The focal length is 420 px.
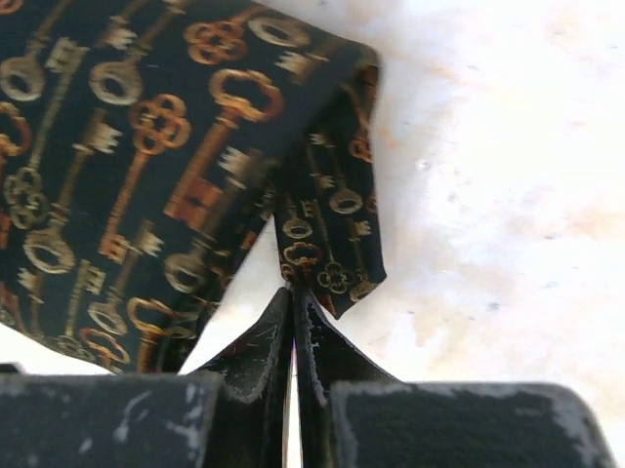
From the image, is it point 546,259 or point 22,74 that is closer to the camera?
point 22,74

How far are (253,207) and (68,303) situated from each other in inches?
1.81

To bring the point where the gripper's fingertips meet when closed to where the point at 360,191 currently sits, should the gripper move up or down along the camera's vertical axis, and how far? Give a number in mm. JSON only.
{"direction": "up", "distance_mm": 34}

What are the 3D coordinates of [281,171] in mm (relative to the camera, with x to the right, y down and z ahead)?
(-6, -12, 78)

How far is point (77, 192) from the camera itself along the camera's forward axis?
0.078 meters

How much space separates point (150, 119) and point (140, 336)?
43 mm

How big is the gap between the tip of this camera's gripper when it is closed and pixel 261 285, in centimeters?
1.3

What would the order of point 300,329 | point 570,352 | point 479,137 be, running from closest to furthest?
point 300,329 → point 479,137 → point 570,352

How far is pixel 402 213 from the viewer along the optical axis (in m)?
0.135

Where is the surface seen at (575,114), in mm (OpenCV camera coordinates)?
(73, -33, 118)

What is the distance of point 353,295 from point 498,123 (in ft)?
0.221

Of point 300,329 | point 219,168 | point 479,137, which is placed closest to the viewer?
point 219,168

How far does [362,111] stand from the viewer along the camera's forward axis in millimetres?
113

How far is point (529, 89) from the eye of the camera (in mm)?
117

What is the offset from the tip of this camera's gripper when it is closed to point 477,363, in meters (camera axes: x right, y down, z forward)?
(0.066, 0.025, 0.004)

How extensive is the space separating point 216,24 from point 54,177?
4.2cm

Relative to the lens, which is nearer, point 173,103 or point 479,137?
point 173,103

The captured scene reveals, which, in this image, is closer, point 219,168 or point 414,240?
point 219,168

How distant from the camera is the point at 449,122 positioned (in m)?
0.123

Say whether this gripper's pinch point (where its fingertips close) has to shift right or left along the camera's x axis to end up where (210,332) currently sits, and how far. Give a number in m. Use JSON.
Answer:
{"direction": "left", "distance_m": 0.034}

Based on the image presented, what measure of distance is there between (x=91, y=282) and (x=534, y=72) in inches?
4.80

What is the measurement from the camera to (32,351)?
182mm

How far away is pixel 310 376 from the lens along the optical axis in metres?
0.074

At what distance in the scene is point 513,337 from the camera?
5.78 inches

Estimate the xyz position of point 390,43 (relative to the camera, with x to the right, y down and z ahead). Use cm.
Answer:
(2.1, -5.3, 11.7)

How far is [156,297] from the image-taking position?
3.13 inches

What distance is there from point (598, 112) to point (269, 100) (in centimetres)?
9.6
